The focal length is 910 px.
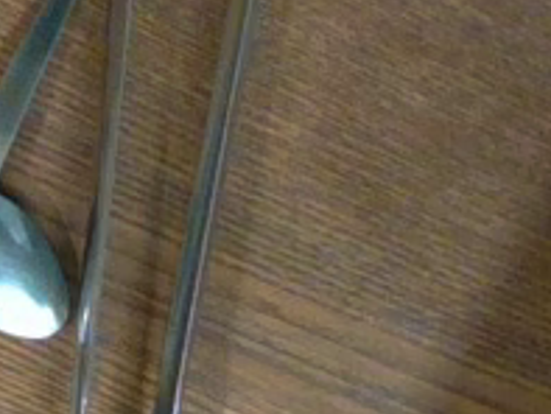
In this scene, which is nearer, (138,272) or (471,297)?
(138,272)

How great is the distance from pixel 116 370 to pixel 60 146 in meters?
0.059

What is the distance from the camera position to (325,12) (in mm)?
249

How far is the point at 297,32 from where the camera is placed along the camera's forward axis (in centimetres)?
24.7

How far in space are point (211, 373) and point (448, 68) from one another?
10.1cm

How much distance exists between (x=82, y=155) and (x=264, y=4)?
6.2 cm

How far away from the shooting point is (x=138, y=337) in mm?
229

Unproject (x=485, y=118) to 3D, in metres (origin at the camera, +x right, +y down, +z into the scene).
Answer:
(0.052, -0.023, 0.258)

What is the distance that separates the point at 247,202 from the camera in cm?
23.9

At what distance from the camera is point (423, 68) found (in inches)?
10.04

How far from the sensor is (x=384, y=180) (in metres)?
0.250

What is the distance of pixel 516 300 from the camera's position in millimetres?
257

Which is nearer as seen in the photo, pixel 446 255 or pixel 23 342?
pixel 23 342

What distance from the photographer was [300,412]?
239 millimetres

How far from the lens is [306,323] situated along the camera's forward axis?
241mm

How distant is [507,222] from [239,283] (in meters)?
0.073

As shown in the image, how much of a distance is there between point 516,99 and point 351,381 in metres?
0.086

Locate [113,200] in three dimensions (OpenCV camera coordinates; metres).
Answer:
(-0.041, -0.002, 0.230)

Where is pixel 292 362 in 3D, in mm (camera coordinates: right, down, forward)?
(3, 40, 239)
